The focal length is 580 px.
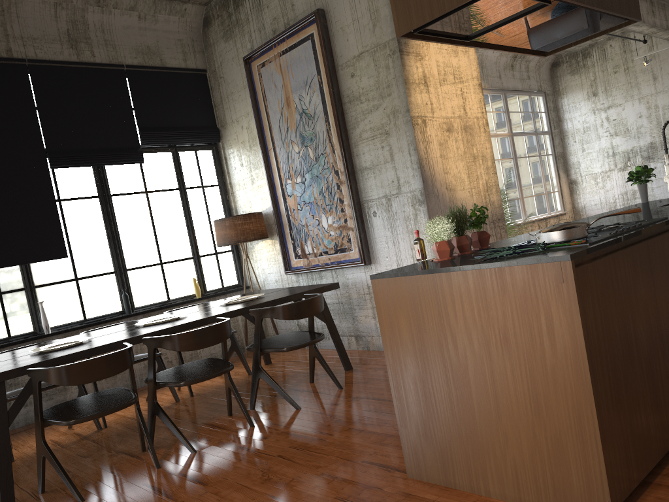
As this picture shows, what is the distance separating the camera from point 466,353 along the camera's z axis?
305 cm

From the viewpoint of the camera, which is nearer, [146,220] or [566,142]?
[146,220]

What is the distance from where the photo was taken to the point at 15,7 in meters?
7.15

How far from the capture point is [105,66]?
788cm

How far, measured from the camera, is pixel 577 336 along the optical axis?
8.47ft

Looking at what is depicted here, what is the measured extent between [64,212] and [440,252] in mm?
5737

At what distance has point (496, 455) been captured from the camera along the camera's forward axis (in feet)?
9.92

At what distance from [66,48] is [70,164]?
154cm

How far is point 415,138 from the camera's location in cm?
632

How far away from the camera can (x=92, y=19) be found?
7.80m

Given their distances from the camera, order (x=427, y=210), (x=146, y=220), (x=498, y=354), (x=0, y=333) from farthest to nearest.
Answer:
1. (x=146, y=220)
2. (x=0, y=333)
3. (x=427, y=210)
4. (x=498, y=354)

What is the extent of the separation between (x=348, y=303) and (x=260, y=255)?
6.36ft

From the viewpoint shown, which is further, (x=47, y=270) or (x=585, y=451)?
(x=47, y=270)

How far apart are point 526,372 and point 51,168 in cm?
662

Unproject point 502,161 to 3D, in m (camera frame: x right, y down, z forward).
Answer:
(4.18, -2.71, 14.44)

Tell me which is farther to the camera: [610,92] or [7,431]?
[610,92]

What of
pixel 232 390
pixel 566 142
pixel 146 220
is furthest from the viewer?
pixel 566 142

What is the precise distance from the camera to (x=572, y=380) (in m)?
2.64

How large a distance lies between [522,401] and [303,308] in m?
2.90

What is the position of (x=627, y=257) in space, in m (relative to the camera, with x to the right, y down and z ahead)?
(1.49, -0.06, 2.94)

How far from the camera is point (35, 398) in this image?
4.28 meters

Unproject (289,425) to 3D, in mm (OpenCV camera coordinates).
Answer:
(-386, 1341, 4997)

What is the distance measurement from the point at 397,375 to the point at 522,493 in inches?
36.2
